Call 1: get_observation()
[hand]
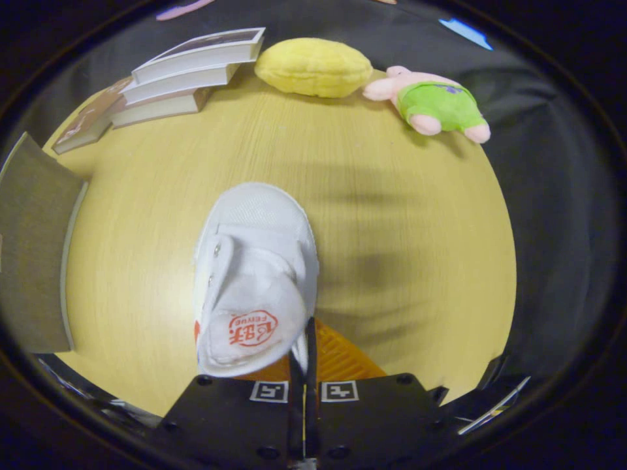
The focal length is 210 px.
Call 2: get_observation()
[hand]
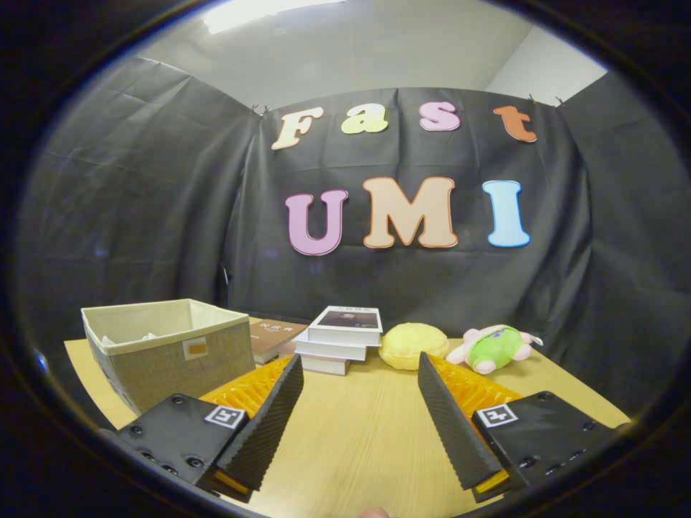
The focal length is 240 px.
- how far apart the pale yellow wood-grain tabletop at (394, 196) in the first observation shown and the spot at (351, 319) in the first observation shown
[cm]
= 16.2
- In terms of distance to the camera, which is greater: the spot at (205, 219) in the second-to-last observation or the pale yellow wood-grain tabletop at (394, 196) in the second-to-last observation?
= pale yellow wood-grain tabletop at (394, 196) in the second-to-last observation
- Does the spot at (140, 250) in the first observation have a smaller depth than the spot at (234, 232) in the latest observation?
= Yes
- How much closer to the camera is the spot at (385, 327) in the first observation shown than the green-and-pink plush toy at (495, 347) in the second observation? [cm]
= 18.3
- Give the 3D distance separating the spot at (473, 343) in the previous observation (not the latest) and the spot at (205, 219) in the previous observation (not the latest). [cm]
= 39.6
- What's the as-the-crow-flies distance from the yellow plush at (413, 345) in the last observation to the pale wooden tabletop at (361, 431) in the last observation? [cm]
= 24.8
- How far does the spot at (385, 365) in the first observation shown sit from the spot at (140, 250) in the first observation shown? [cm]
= 29.3
